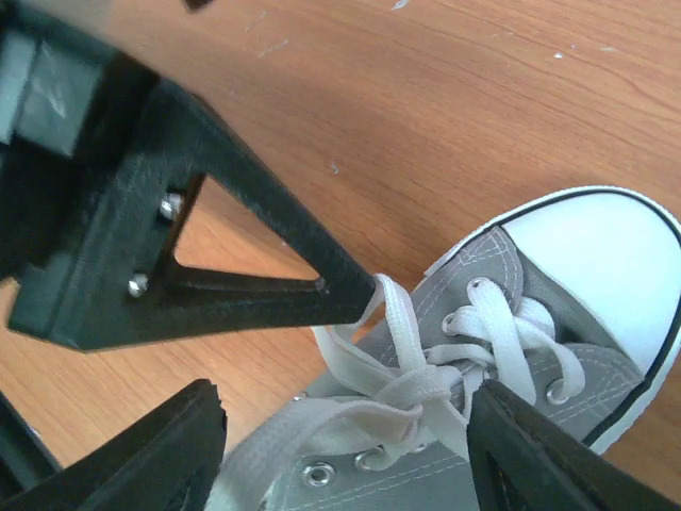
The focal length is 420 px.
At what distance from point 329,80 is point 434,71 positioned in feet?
0.20

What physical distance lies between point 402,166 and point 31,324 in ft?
0.58

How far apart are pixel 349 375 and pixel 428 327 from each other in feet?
0.12

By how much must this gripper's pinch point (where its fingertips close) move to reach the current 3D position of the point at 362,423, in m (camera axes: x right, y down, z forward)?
(0.005, 0.013, 0.020)

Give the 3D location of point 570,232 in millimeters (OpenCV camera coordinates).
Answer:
(85, -8, 152)

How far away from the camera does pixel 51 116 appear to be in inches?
2.59

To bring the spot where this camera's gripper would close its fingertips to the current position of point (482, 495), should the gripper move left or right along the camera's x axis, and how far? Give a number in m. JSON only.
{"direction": "right", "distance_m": 0.029}

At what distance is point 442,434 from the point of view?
0.399 ft

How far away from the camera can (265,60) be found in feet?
0.87

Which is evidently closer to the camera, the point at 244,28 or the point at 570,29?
the point at 570,29

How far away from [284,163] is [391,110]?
0.07m

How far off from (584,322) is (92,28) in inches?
14.70

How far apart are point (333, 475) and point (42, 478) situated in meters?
0.17

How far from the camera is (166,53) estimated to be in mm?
285

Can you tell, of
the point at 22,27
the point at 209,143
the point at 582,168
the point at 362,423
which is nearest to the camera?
the point at 22,27

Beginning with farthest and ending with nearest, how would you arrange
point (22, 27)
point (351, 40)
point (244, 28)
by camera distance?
point (244, 28) > point (351, 40) > point (22, 27)

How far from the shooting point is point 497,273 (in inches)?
5.85

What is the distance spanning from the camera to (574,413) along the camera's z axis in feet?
0.45

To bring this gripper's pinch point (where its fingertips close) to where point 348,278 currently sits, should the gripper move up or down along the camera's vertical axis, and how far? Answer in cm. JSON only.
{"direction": "up", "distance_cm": 2.7}

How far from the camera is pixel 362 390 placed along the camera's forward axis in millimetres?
126

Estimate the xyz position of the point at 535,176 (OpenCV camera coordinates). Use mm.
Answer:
(97, -39, 206)

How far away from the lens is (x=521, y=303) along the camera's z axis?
14.1 centimetres

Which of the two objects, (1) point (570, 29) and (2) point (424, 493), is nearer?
(2) point (424, 493)

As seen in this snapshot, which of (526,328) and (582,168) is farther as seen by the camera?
(582,168)

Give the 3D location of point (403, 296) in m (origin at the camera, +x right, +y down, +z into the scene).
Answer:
(0.019, 0.013, 0.129)

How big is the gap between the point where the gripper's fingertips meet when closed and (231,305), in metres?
0.04

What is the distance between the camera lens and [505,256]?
0.15m
